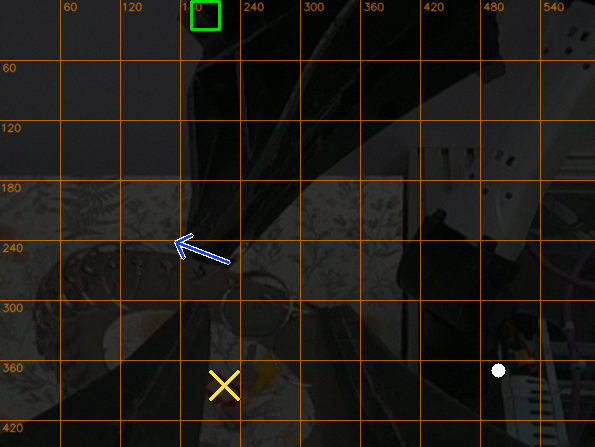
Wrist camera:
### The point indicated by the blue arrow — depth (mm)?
Approximately 803 mm

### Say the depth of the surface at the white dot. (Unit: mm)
Approximately 627 mm

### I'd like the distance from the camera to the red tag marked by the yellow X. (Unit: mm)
Approximately 649 mm

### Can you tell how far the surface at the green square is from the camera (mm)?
Approximately 258 mm

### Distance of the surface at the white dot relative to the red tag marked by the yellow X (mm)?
Approximately 245 mm

